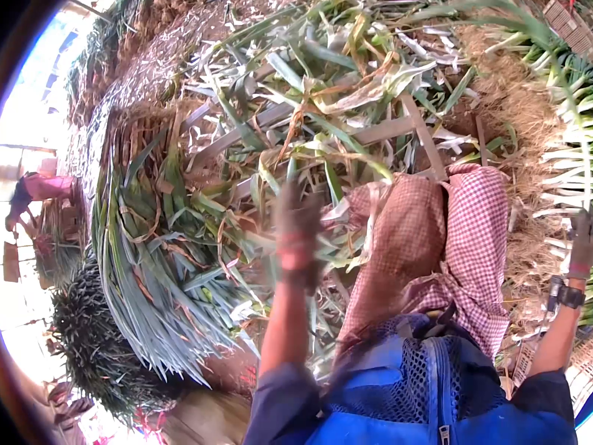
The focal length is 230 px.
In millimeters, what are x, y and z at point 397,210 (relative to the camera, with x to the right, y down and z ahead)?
(195, -23, 413)

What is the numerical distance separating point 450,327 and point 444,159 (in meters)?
0.635

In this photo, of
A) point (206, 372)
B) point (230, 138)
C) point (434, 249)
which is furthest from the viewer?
point (206, 372)

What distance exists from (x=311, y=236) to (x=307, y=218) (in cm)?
3.3

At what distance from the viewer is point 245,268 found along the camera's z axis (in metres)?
0.798

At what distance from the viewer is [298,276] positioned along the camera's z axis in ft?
1.143

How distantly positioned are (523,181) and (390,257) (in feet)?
2.221

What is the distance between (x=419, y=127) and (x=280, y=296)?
485mm

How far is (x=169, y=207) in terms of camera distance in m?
0.571

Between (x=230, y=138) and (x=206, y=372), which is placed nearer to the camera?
(x=230, y=138)

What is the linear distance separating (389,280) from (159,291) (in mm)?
578

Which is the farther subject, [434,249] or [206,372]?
[206,372]

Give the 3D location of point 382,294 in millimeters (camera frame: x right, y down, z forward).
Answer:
(156, 135, 381)

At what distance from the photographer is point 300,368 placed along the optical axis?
303 mm

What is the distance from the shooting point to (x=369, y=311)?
38.3 centimetres

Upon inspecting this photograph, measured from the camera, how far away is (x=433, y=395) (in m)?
0.148

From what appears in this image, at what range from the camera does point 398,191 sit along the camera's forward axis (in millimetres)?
433

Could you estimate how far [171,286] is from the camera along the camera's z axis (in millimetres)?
562

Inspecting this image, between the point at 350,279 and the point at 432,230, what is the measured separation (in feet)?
1.227

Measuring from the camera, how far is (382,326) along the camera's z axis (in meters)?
0.356

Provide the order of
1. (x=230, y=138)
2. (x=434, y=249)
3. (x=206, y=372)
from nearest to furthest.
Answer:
(x=434, y=249) → (x=230, y=138) → (x=206, y=372)

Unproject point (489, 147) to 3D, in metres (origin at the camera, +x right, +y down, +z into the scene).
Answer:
(0.726, -0.300, 0.599)
